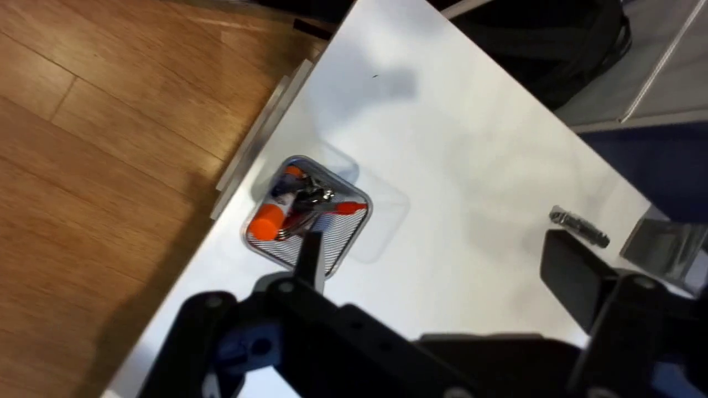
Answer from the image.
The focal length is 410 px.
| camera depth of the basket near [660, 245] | 58.1 cm |
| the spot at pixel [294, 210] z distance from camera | 43.3 cm |
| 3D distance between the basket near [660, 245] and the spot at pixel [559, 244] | 56.8 cm |
